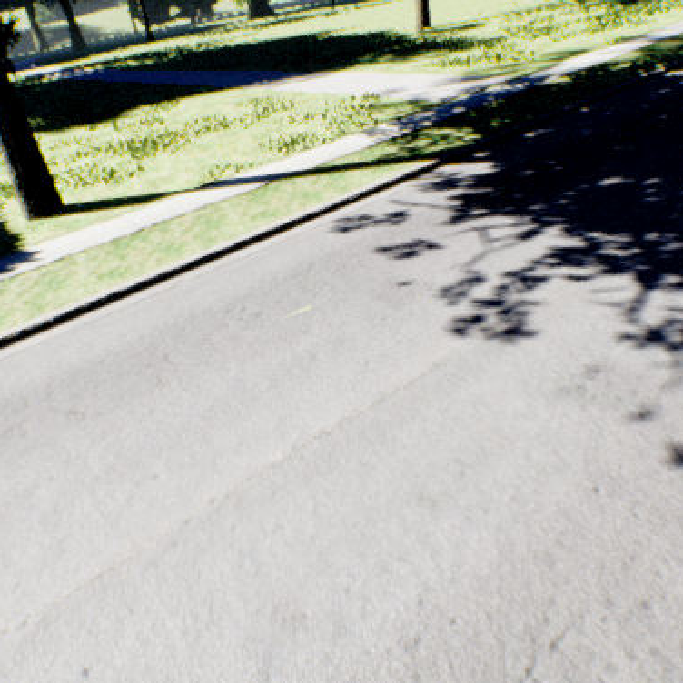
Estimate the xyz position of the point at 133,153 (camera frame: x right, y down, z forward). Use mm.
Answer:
(-5803, -5252, 15565)

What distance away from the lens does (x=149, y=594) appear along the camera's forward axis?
401cm

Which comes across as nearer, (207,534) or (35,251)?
(207,534)

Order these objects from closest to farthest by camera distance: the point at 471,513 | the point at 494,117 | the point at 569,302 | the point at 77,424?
the point at 471,513, the point at 77,424, the point at 569,302, the point at 494,117

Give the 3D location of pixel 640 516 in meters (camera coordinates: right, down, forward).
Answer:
(1.98, 1.15, 4.06)

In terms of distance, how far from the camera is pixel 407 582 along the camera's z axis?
12.6 ft

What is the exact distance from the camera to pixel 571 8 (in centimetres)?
2955

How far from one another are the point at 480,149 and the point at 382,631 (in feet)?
32.5

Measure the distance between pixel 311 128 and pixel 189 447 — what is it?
1201 cm

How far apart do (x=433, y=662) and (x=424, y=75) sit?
764 inches

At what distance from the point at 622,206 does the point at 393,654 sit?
23.0ft

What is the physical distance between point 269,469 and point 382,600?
58.3 inches

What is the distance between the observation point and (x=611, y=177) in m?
9.20

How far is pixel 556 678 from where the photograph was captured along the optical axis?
3282 mm

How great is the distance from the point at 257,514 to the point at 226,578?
541 mm

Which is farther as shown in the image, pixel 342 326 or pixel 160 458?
pixel 342 326

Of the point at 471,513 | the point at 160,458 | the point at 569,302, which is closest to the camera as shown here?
the point at 471,513

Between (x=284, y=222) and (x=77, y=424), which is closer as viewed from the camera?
(x=77, y=424)

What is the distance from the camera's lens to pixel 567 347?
18.7 ft

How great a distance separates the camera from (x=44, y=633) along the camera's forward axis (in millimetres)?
3872

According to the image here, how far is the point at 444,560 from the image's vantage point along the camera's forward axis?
395cm

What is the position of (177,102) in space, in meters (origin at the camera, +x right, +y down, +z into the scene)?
(-6.58, -9.55, 22.24)

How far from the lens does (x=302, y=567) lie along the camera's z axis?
13.2ft
